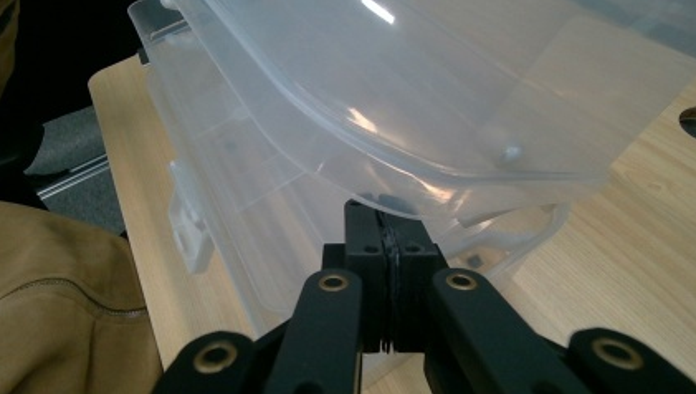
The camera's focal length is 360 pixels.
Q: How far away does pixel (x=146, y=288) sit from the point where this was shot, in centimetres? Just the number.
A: 31.7
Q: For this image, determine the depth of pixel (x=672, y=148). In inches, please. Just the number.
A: 12.7
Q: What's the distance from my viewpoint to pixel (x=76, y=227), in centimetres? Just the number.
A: 36.6
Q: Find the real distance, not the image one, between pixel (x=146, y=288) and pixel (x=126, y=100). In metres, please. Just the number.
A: 0.294
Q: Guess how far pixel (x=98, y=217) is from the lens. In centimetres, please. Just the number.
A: 118.7
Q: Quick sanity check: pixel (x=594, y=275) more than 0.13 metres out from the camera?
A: Yep
